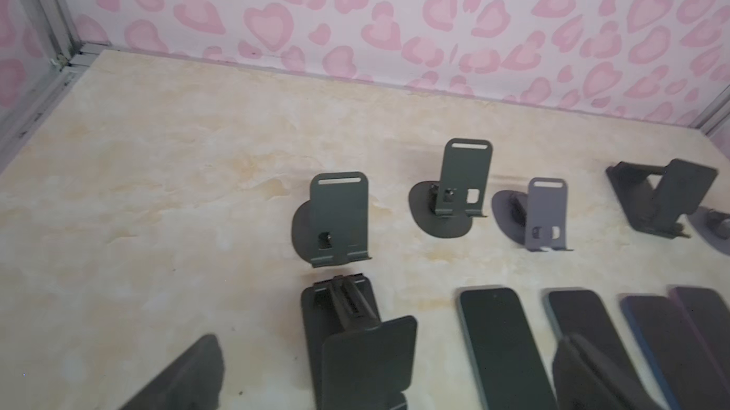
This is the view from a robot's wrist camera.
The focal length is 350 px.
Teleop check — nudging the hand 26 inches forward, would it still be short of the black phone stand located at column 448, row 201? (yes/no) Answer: No
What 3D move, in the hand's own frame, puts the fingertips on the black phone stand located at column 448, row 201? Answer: 2.8 inches right, 5.3 inches down, 10.6 inches forward
